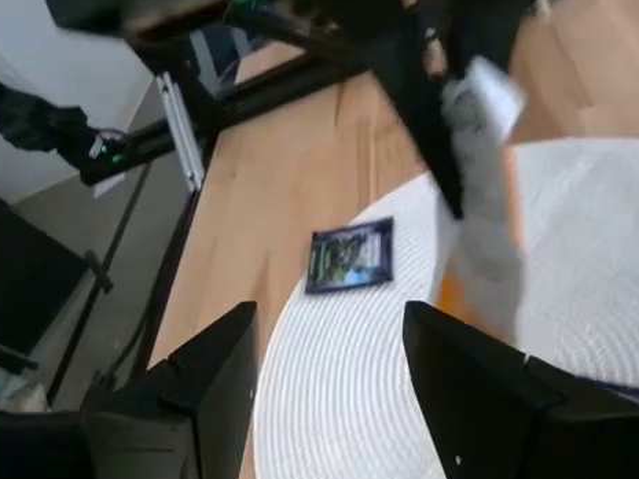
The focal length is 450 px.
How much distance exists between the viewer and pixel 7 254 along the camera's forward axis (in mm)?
1838

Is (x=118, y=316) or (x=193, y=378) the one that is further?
(x=118, y=316)

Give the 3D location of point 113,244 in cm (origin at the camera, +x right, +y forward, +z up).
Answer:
(-110.9, 230.8, -2.9)

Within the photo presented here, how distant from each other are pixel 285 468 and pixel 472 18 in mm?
289

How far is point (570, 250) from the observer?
297 mm

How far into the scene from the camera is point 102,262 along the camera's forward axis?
2.254 metres

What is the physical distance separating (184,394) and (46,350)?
236.9cm

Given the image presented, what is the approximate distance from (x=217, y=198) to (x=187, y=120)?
0.419 ft

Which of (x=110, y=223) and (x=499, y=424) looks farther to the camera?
(x=110, y=223)

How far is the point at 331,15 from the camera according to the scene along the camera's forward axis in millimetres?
107

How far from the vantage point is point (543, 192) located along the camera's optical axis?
13.05 inches

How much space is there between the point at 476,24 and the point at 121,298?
2131mm

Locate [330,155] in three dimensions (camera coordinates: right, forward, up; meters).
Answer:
(0.011, 0.478, 0.090)

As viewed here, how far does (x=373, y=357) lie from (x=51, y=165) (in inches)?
128.87

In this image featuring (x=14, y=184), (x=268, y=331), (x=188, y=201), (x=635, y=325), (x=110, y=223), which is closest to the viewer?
(x=635, y=325)

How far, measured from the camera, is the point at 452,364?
0.262 feet

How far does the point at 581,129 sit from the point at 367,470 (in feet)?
0.967

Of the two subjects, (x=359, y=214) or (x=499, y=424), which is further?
(x=359, y=214)

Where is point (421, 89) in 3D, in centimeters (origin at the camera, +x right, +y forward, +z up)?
(2.6, 11.5, 3.8)

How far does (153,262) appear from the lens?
2.033m

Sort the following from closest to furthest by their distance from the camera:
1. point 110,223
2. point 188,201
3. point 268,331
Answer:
point 268,331
point 188,201
point 110,223

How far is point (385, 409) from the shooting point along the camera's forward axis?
29.0 cm

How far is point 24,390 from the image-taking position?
1777 millimetres
